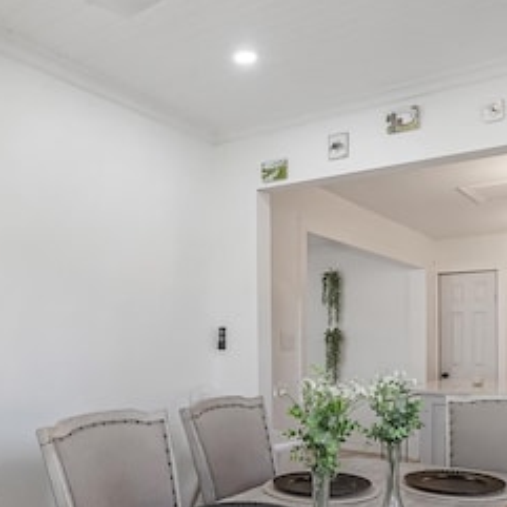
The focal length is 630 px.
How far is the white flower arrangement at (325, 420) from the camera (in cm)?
123.1
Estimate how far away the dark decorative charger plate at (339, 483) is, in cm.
205.5
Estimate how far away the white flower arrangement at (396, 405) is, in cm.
142.1
